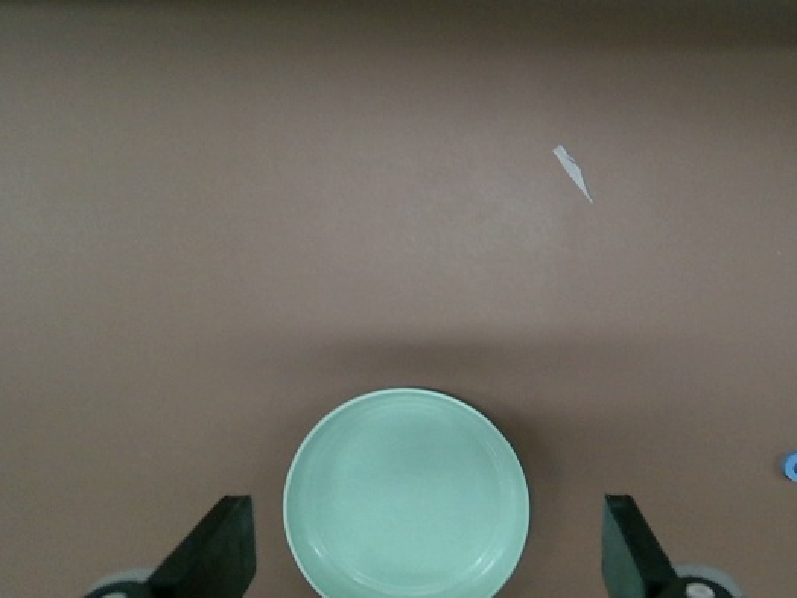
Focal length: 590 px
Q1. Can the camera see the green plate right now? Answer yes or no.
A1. Yes.

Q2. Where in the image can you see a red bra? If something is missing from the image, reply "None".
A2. None

